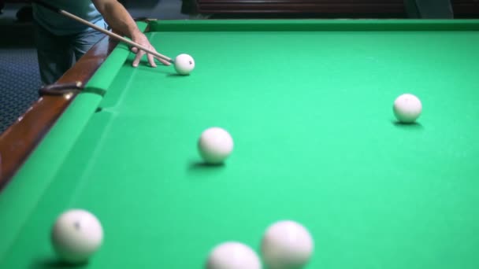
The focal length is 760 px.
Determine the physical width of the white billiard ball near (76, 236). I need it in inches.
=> ~2.7 in
